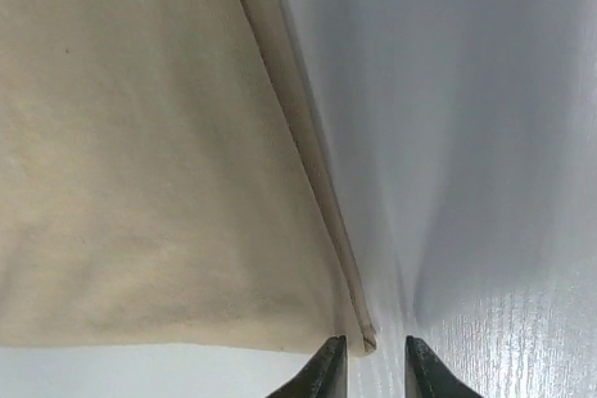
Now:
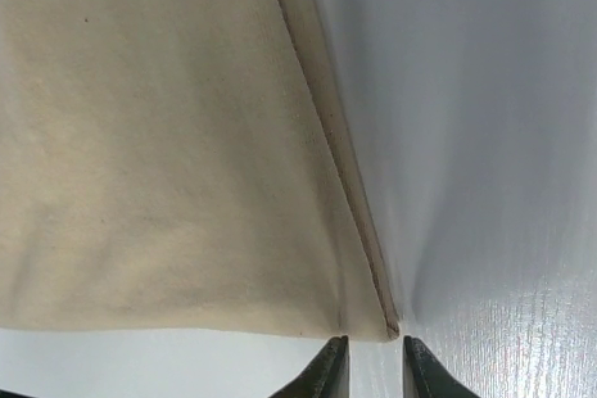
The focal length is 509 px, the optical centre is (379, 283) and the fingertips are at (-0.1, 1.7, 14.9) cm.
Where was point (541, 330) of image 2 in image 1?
[526, 334]
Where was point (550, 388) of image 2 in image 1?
[532, 393]
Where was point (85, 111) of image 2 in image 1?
[65, 136]
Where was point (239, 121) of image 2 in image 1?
[219, 147]
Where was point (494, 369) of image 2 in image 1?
[483, 374]
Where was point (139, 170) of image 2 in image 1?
[120, 192]
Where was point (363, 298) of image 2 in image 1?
[342, 314]
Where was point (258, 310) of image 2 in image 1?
[240, 325]
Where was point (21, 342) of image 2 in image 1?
out of view
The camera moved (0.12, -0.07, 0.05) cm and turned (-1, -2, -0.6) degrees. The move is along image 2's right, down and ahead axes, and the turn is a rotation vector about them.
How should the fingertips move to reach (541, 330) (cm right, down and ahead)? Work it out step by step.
Same point in image 1: (526, 334)
Lens distortion: small
Corrected for the turn = (526, 334) rotated by (1, 2, 0.6) degrees = (545, 327)
Parallax in x = 545 - 541 = 4 px, too small to triangulate
Depth ≈ 14.1 cm
Right of the camera = (x - centre x) * depth / focal length = (541 - 379) * 14.1 / 509 = 4.5 cm
Down from the camera = (y - centre y) * depth / focal length = (330 - 283) * 14.1 / 509 = 1.3 cm
Offset = (right, down, depth) - fingertips = (4.5, 1.3, 14.1) - (-0.1, 1.7, 14.9) = (4.6, -0.4, -0.8) cm
Would the fingertips close on that exact spot? maybe
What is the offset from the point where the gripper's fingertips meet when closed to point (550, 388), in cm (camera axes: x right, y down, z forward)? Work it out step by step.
Same point in image 1: (532, 393)
Lens distortion: small
Corrected for the turn = (532, 393) rotated by (1, 2, 0.6) degrees = (550, 387)
Parallax in y = 387 - 388 = -1 px, too small to triangulate
Depth ≈ 15.1 cm
Right of the camera = (x - centre x) * depth / focal length = (550 - 379) * 15.1 / 509 = 5.1 cm
Down from the camera = (y - centre y) * depth / focal length = (388 - 283) * 15.1 / 509 = 3.1 cm
Offset = (right, down, depth) - fingertips = (5.1, 3.1, 15.1) - (-0.1, 1.7, 14.9) = (5.2, 1.4, 0.2) cm
Would the fingertips close on that exact spot? no
